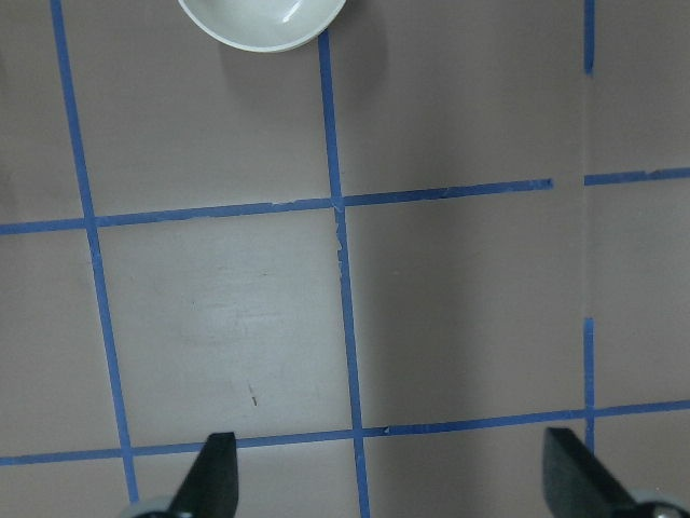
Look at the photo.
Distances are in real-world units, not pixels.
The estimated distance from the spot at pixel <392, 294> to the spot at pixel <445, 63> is 0.222 m.
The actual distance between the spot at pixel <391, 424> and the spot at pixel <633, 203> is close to 0.323 m.
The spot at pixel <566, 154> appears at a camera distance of 0.474 m.
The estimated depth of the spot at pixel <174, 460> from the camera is 0.521 m.
